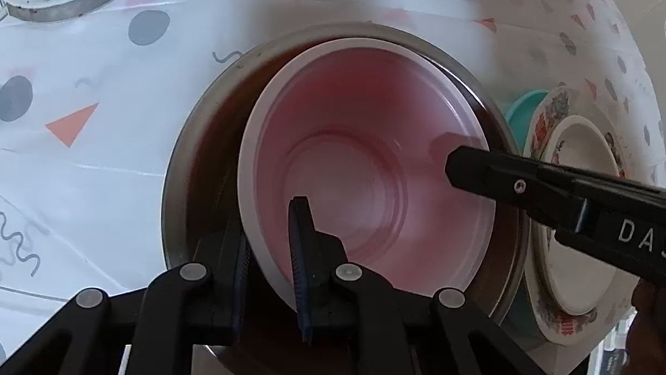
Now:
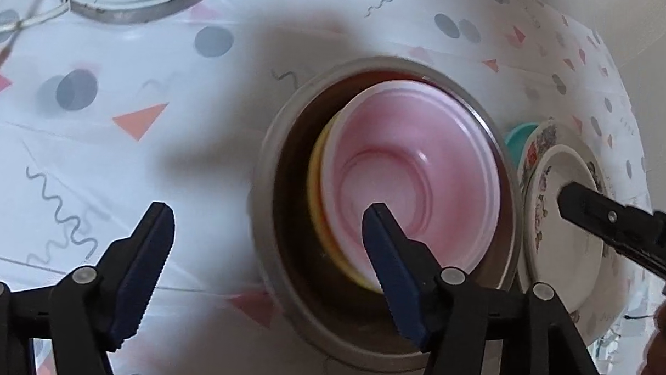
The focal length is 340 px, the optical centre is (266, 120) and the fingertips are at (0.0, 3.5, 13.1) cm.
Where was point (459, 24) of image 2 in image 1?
out of view
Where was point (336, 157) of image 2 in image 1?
[262, 146]
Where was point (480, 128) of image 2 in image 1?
[465, 94]
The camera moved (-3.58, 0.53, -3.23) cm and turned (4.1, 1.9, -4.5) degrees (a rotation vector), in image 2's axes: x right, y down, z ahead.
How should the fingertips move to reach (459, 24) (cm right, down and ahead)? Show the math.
Match in image 1: out of view, so can't triangulate
Estimated depth ≈ 27.5 cm
Right of the camera ≈ 18.3 cm
Down from the camera ≈ -9.1 cm
From the fingertips = (right, down, depth) - fingertips = (18.3, -9.1, 27.5) - (0.0, 3.5, 13.1) = (18.3, -12.6, 14.4) cm
Between the fingers? no
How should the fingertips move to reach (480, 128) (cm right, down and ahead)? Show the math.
Match in image 1: (465, 94)
Lens distortion: too large to triangulate
Estimated depth ≈ 17.5 cm
Right of the camera ≈ 12.9 cm
Down from the camera ≈ 0.5 cm
From the fingertips = (right, down, depth) - fingertips = (12.9, 0.5, 17.5) - (0.0, 3.5, 13.1) = (12.9, -3.0, 4.4) cm
Between the fingers? no
